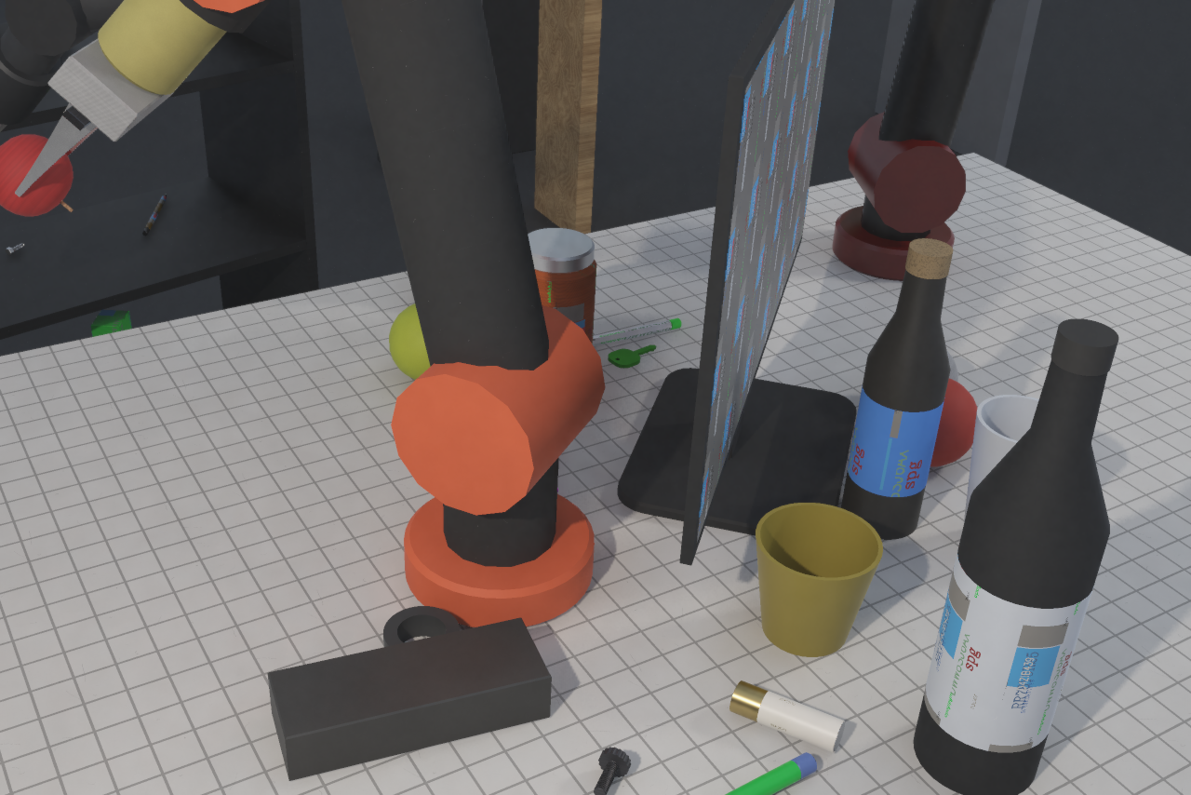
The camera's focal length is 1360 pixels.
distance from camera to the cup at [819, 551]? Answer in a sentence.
The photo places the cup at [819, 551] at a depth of 95.0 centimetres.
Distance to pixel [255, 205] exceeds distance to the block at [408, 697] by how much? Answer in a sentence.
Measured from the camera, pixel [255, 205] sits behind the block at [408, 697] by 121.8 centimetres.
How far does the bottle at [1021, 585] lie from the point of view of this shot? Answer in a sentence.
The camera sees the bottle at [1021, 585] at a depth of 73.6 centimetres.
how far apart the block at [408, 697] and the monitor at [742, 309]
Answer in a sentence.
Measured in 3D, the distance from the block at [408, 697] to the monitor at [742, 309] is 32.4 centimetres.
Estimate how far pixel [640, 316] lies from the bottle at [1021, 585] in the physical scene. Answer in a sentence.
The 3D distance between the bottle at [1021, 585] and pixel [640, 316] comes to 64.4 centimetres.
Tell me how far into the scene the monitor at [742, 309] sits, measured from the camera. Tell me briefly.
The depth at the monitor at [742, 309] is 88.6 centimetres.
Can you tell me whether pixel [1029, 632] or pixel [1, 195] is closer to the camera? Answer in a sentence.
Checking pixel [1029, 632] against pixel [1, 195], the one with less depth is pixel [1029, 632].
